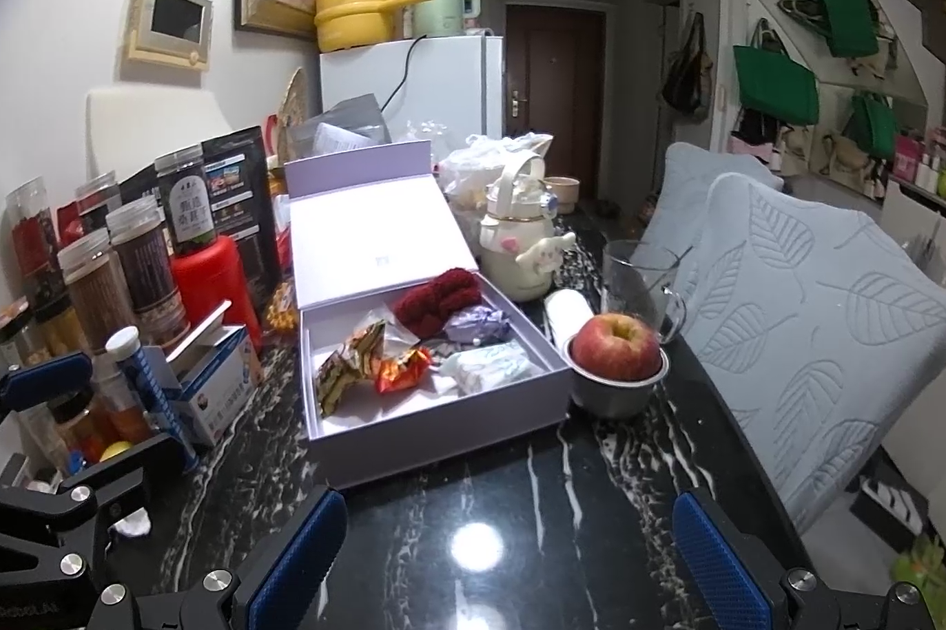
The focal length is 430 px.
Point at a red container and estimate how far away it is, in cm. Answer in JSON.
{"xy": [210, 275], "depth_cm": 36.3}
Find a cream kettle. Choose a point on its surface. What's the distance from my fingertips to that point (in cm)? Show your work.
Where the fingertips would meet: pixel (513, 484), depth ≈ 12.9 cm
Cream kettle: pixel (524, 250), depth ≈ 49.9 cm
Forward = object depth − fingertip depth = 49.9 − 12.9 = 37.0 cm
Right of the fingertips ≈ 1.6 cm
Down from the fingertips ≈ -17.8 cm
Straight-line distance = √(forward² + right² + down²) = √(37.0² + 1.6² + (-17.8)²) = 41.1 cm
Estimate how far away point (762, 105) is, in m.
1.34
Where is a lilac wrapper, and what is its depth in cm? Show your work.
Location: (478, 324)
Edges: (446, 333), (506, 318)
Span in the image = √((506 − 446)² + (333 − 318)²) = 62 px
Physical span ≈ 6.6 cm
Distance = focal length × physical span / span in the image = 430 × 6.6 / 62 = 45.8 cm
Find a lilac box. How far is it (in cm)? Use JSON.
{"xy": [371, 222], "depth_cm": 51.9}
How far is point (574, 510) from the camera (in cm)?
30.3
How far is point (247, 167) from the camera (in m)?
0.43
